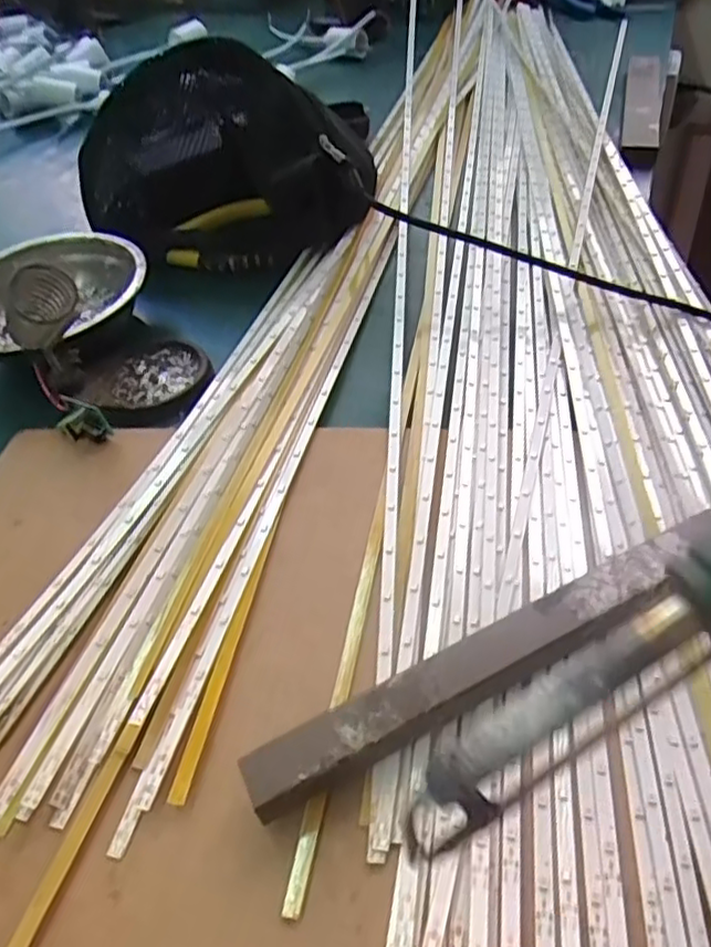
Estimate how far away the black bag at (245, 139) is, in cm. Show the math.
Endpoints: (77, 164), (376, 166)
True size ≈ 20.9 cm
Size in pixels = √((376 - 77)² + (166 - 164)²) = 299 px
Focal length ≈ 700 px
Depth = focal length · true size / size in pixels = 700 · 20.9 / 299 = 48.9 cm
